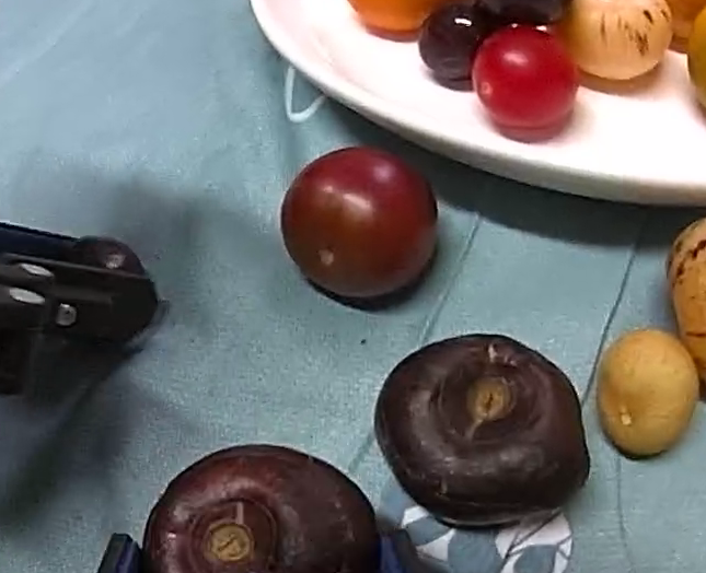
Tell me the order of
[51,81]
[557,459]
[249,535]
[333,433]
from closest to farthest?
1. [249,535]
2. [557,459]
3. [333,433]
4. [51,81]

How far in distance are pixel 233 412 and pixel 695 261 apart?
0.119m

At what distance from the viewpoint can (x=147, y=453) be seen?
6.50 inches

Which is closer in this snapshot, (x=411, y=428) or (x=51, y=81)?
(x=411, y=428)

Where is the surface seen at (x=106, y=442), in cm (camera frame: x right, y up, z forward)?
(-6.6, -4.1, 16.8)

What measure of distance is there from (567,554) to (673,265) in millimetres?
72

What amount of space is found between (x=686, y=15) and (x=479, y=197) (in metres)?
0.103

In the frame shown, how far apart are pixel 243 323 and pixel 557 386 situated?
8.6cm

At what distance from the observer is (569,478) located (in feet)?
0.429

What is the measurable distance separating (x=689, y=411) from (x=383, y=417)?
7.1 cm

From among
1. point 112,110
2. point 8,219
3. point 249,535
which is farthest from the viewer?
point 112,110

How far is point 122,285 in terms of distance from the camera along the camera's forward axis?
0.172m

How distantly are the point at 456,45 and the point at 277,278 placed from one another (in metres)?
0.093

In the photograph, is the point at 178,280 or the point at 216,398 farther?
the point at 178,280

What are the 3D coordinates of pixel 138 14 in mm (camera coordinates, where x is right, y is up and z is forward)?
(-97, 132, 291)

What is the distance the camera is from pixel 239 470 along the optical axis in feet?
0.374

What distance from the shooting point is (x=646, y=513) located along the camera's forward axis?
140 millimetres

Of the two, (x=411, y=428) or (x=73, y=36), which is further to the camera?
(x=73, y=36)

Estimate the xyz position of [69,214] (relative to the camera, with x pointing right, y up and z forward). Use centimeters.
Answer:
(-9.8, 2.7, 22.0)

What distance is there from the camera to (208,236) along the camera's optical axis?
0.666ft

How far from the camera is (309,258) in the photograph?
17.3 centimetres

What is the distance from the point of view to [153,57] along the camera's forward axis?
266 mm

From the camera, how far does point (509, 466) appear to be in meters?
0.132
